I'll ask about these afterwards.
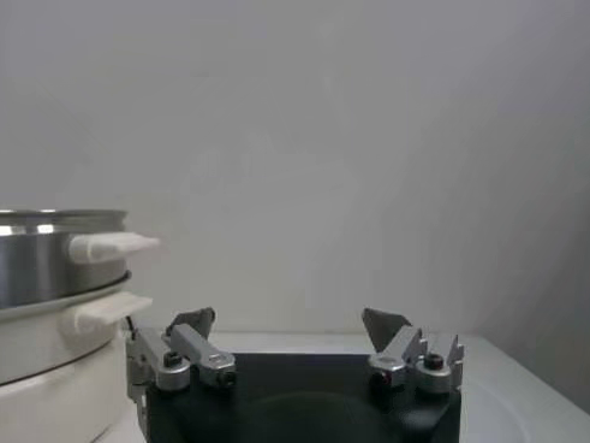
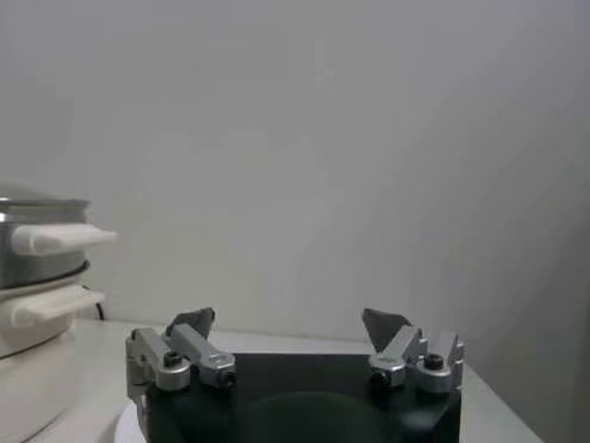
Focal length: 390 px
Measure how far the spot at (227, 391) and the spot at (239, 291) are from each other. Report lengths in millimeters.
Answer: 563
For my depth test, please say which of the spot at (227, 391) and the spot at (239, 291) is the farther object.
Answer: spot at (239, 291)
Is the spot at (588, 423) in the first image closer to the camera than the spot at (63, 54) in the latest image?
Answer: Yes
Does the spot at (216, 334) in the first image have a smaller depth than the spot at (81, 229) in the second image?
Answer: No
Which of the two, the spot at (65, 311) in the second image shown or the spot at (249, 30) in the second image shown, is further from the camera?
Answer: spot at (249, 30) in the second image shown
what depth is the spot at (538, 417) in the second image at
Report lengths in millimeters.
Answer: 712
